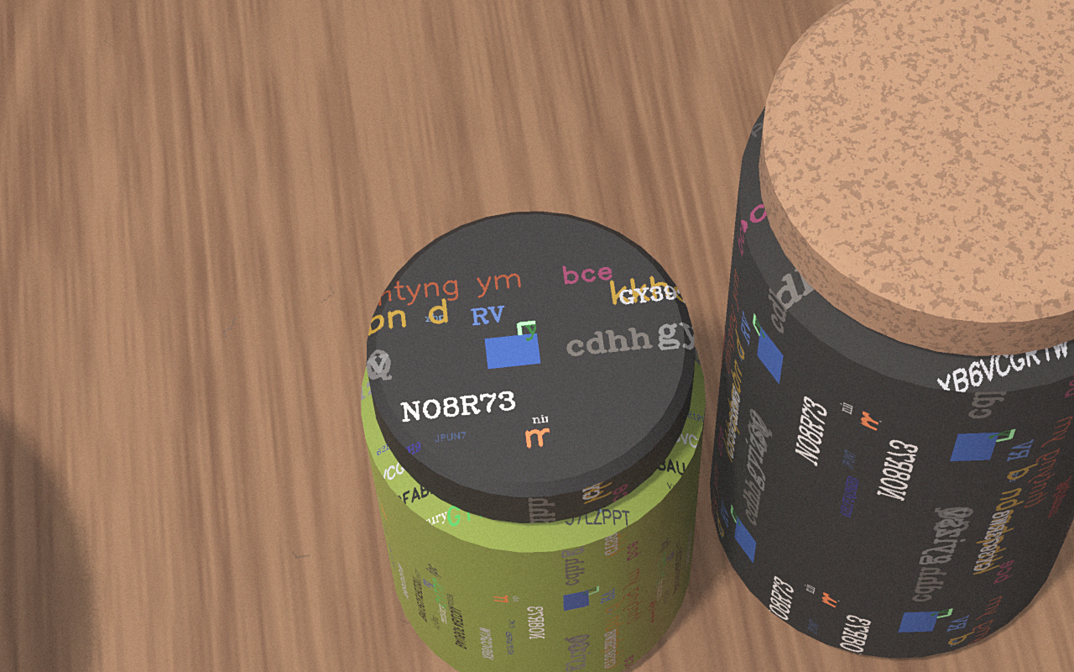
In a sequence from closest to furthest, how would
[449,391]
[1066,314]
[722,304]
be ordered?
[1066,314], [449,391], [722,304]

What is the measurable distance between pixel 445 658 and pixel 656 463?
0.092m

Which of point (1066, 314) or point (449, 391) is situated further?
point (449, 391)

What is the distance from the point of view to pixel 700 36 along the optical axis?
573 millimetres

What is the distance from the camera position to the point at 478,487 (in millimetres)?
402

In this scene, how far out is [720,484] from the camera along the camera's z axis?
1.569 ft

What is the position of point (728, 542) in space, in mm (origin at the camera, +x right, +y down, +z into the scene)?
(42, 45, 487)

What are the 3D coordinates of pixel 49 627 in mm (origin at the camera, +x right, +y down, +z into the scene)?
(-109, 65, 495)

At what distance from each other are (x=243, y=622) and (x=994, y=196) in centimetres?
20.7

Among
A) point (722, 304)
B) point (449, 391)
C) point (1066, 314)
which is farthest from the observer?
point (722, 304)

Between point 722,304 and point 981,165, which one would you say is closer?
point 981,165

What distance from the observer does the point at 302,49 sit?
1.885 ft

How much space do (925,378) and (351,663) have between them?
0.552 ft

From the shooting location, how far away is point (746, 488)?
0.455m

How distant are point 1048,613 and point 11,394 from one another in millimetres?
245

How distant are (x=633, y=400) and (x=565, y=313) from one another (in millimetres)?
22

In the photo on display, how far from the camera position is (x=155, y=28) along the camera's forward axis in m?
0.579

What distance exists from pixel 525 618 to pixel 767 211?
10.5 cm

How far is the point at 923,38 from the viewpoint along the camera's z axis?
389 millimetres

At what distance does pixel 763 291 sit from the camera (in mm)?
392

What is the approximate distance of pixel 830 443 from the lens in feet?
1.339

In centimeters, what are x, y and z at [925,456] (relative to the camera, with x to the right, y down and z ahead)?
(7.0, 2.2, 39.8)

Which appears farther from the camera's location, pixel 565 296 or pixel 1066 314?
pixel 565 296
